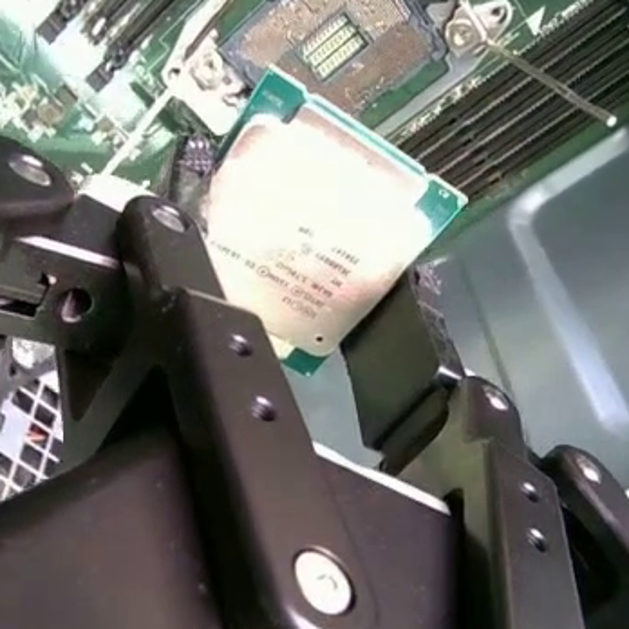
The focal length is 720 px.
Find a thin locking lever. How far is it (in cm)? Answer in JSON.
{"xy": [559, 85], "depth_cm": 24.6}
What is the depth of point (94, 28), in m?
0.235
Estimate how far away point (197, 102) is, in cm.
24.5
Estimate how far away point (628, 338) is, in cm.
20.9
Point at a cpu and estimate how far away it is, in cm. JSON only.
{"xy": [324, 221], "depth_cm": 14.3}
